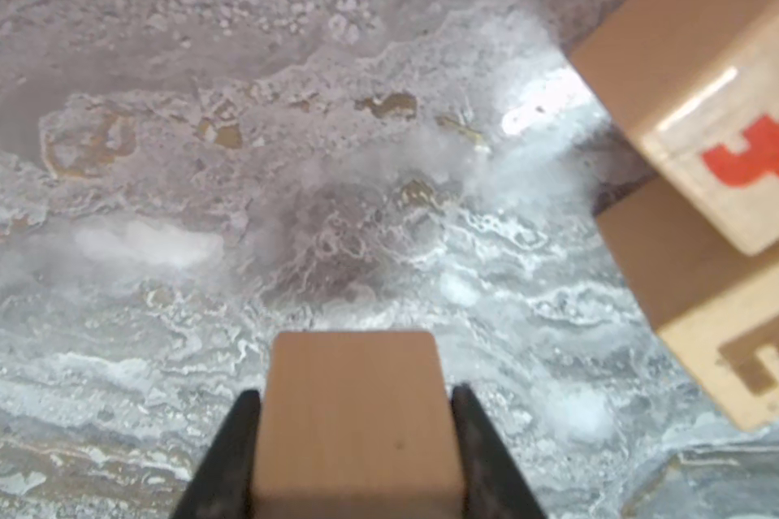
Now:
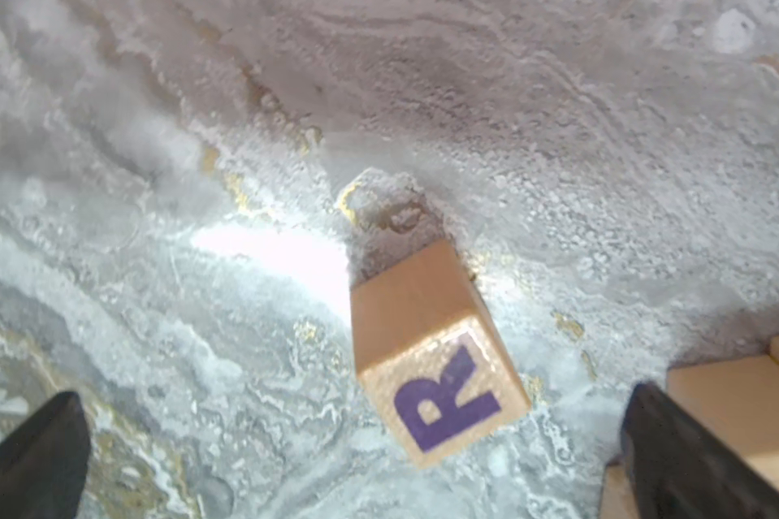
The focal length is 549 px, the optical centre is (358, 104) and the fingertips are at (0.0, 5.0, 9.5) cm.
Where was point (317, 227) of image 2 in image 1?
[63, 206]
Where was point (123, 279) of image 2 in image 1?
out of view
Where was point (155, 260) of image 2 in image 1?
out of view
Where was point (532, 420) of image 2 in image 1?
[452, 227]
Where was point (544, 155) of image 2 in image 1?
out of view
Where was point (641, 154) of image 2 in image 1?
out of view
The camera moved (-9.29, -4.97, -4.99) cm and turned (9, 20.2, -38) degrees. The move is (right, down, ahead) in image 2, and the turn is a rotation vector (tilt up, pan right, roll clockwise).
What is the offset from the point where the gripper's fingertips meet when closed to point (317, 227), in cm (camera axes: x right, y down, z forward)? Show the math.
Match in image 1: (63, 206)
Lens distortion: small
With the camera's turn undone = (63, 206) rotated by (-9, -20.2, 38) degrees = (-288, -16)
Parallax in x = -288 − 317 = -605 px
Pixels from centre = -288 − 358 = -646 px
Depth = (focal length × move right − pixels from centre × move ahead) ÷ parallax = (549 × (-9.29) − (-646) × (-4.99)) ÷ (-605) = (-5100.21 − 3223.54) ÷ (-605) = -8323.75 ÷ (-605) = 13.8 cm
Right of the camera ≈ -1.0 cm
Down from the camera ≈ 2.9 cm
Offset = (right, down, depth) − fingertips = (-1.0, 2.9, 13.8) − (0.0, 5.0, 9.5) = (-1.0, -2.1, 4.3) cm
Is that point where the fingertips would close? no
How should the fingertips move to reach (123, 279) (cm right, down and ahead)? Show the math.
Match in image 1: out of view, so can't triangulate
Estimated depth ≈ 13.9 cm
Right of the camera ≈ -5.9 cm
Down from the camera ≈ 4.2 cm
Offset = (right, down, depth) − fingertips = (-5.9, 4.2, 13.9) − (0.0, 5.0, 9.5) = (-5.9, -0.8, 4.4) cm
Is that point where the fingertips would close? no
